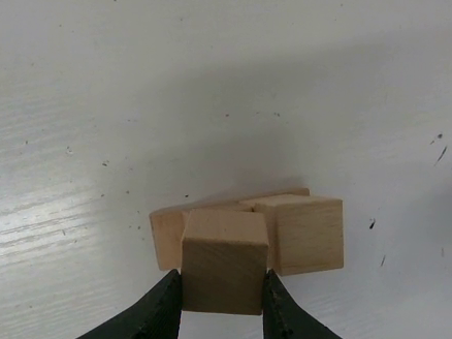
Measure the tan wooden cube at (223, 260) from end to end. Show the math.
Real size ~ 3.9 cm
Edges: (220, 313), (226, 210)
Apparent size = sqrt((226 - 220)**2 + (313 - 210)**2) = 103 px
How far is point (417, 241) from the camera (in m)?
0.269
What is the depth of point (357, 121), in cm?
24.7
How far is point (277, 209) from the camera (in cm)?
16.3
